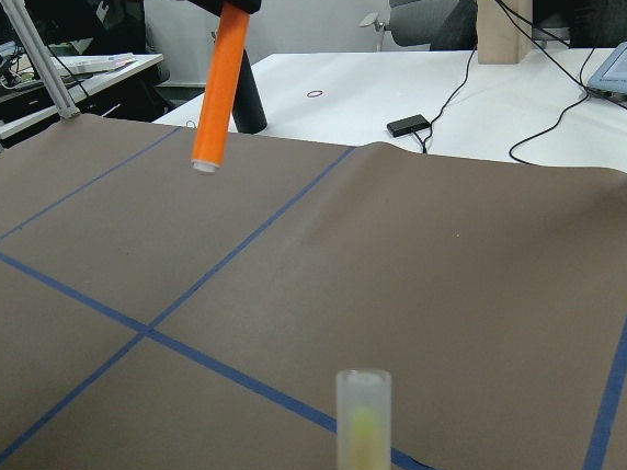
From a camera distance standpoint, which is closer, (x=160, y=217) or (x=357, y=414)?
(x=357, y=414)

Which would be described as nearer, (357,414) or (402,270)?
(357,414)

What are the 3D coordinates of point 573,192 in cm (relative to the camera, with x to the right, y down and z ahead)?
(27.8, -4.6, 53.7)

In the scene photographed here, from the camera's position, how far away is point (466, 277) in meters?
0.472

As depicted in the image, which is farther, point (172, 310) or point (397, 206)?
point (397, 206)

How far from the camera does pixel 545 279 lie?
0.446 meters

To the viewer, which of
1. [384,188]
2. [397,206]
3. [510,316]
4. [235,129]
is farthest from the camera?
[235,129]

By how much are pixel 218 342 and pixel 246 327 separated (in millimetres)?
29

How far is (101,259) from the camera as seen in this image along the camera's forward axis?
650 mm

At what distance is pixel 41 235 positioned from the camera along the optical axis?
74.2cm

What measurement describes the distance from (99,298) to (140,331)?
99mm

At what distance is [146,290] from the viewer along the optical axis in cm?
57.2

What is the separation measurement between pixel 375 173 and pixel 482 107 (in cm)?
44.3

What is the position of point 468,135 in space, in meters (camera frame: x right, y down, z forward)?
(0.282, -0.182, 0.920)

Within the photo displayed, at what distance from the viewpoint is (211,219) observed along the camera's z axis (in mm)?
667

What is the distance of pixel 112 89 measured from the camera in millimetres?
1900

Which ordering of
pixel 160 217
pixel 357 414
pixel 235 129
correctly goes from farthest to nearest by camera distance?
pixel 235 129, pixel 160 217, pixel 357 414

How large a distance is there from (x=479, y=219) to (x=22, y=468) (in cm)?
48.0

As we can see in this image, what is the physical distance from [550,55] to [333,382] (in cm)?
102.4

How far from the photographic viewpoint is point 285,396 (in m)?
0.410

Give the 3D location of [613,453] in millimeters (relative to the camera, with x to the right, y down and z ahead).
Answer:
(190, 138, 314)

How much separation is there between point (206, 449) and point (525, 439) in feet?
0.759

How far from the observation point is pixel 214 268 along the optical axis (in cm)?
57.6
